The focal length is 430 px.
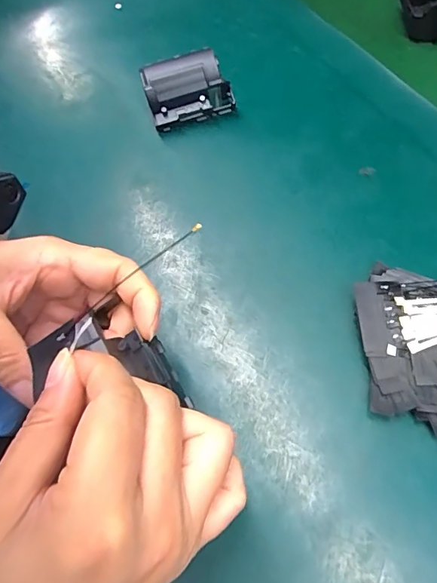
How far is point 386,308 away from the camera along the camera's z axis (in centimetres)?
25.2

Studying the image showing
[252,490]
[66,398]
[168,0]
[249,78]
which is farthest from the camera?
[168,0]

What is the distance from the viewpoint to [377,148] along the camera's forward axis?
12.87 inches

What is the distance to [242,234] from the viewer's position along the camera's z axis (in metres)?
0.31

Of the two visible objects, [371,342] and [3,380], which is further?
[371,342]

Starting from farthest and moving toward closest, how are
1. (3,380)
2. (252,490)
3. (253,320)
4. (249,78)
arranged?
(249,78), (253,320), (252,490), (3,380)

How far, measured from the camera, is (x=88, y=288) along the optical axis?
0.22 meters

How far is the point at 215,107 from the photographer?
1.138 ft

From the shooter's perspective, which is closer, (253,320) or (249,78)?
(253,320)

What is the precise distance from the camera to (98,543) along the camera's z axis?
127 mm

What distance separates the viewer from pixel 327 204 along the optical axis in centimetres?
31.0

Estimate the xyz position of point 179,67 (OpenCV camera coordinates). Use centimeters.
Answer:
(-3.1, -18.0, 33.3)

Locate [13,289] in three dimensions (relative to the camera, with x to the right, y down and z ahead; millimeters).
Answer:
(-94, -2, 209)

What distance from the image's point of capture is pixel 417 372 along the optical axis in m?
0.24

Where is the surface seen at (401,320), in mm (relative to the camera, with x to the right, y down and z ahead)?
(108, 17, 248)

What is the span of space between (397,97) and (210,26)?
0.673 ft

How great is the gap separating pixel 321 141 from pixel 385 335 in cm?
17.4

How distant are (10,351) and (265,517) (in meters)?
0.15

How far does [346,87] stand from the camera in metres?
0.36

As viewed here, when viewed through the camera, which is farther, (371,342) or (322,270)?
(322,270)

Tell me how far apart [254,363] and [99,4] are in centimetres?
42.8

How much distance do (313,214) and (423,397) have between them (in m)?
0.14

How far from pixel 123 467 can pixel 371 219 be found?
23.7 cm
